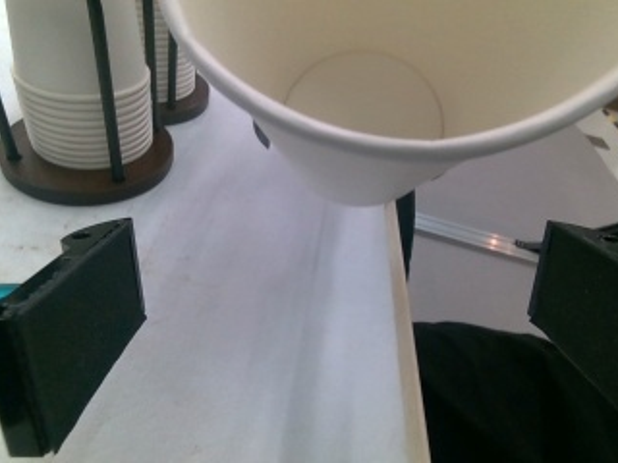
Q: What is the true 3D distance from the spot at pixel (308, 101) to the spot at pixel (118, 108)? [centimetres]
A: 16.1
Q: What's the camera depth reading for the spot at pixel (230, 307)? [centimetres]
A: 22.0
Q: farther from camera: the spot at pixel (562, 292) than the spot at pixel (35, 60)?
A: Nope
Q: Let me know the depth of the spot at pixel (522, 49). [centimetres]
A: 8.8
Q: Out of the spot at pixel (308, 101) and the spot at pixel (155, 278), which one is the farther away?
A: spot at pixel (155, 278)
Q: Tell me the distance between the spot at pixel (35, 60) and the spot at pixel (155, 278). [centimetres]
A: 13.2
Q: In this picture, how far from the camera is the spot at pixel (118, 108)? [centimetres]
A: 24.1
